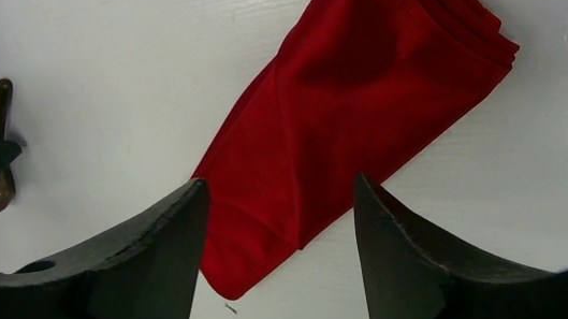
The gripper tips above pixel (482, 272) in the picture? yes
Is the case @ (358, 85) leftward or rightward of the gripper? right
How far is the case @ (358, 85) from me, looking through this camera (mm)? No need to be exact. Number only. 191
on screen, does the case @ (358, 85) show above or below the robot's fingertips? above
